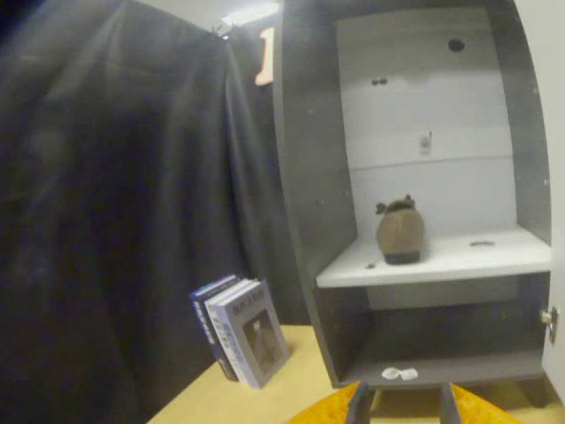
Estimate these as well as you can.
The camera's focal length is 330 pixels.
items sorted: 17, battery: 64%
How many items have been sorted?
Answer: 17 items
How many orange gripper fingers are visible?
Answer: Two
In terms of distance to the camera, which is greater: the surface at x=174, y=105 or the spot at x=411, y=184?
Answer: the surface at x=174, y=105
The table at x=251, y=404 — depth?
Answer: 0.617m
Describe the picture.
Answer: An open grey cabinet with a brown, round object on its white shelf stands beside a few books on a light wooden surface, with a black curtain behind and orange gripper tips at the bottom.
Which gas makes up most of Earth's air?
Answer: Nitrogen
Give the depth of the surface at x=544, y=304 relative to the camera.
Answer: 0.351m
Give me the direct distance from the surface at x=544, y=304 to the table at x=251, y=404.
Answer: 0.641m
